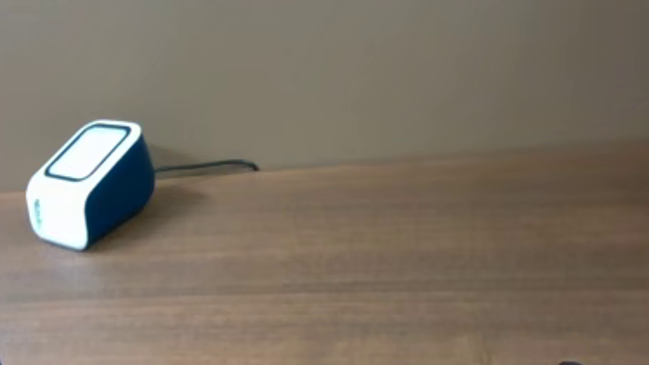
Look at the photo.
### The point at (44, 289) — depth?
465 mm.

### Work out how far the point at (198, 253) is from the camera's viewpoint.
495 mm.

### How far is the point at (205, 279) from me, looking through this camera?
457 mm.

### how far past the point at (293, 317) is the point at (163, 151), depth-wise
238 mm.

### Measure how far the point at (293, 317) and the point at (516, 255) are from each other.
180 mm.

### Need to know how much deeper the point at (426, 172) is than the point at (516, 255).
145 mm.

